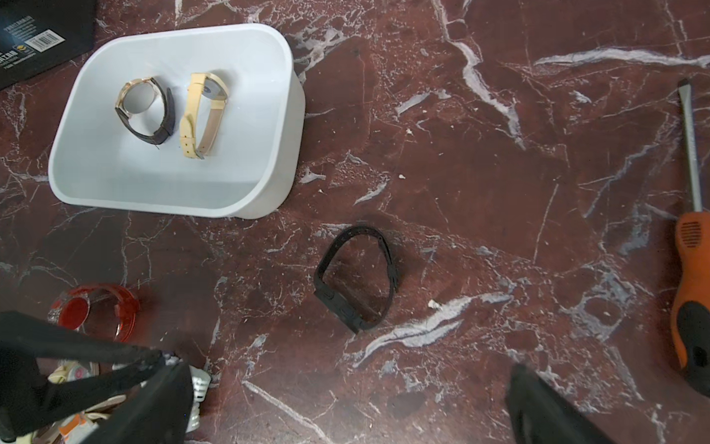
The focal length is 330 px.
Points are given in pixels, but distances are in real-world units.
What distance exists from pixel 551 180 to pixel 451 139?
8.2cm

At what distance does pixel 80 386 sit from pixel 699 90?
45.0cm

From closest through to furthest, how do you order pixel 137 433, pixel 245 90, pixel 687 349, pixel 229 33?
pixel 137 433, pixel 687 349, pixel 229 33, pixel 245 90

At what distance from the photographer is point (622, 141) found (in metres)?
0.258

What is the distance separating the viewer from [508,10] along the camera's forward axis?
298mm

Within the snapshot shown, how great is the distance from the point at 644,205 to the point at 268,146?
1.015ft

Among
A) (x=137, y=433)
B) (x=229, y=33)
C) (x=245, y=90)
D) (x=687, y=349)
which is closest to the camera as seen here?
(x=137, y=433)

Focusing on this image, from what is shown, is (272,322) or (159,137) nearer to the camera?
(272,322)

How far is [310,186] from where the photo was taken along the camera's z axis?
1.024ft

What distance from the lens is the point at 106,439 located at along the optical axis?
71 millimetres

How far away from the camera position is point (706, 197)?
24.0 centimetres

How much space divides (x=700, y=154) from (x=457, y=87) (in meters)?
0.176

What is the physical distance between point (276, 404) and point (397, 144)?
0.228m

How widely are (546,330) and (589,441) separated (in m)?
0.200

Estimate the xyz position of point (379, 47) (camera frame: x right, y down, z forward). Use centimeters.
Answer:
(2.4, -16.3, 32.2)

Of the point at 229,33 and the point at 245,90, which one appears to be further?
the point at 245,90

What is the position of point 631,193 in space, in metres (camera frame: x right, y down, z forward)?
(0.200, -0.020, 0.251)

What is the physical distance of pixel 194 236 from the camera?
0.332 m

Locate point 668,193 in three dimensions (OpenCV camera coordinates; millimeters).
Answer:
(222, -20, 246)

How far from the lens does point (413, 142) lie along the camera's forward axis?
0.297 meters

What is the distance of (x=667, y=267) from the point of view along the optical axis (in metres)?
0.239

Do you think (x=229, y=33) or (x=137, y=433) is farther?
(x=229, y=33)

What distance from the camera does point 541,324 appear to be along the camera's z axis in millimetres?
251
